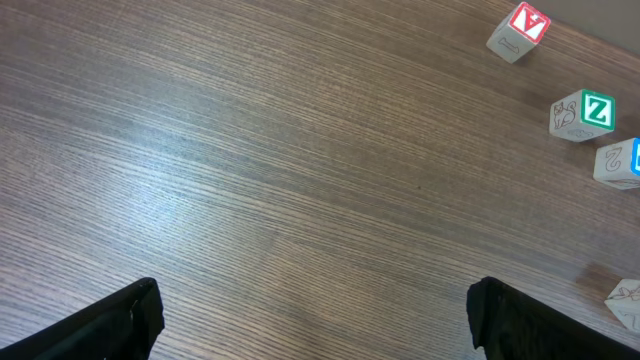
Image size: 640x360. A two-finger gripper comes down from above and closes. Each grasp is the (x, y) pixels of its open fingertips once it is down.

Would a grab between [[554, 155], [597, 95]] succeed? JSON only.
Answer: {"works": true}

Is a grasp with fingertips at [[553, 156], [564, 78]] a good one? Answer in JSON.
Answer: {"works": true}

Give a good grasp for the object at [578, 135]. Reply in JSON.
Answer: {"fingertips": [[562, 152], [577, 88]]}

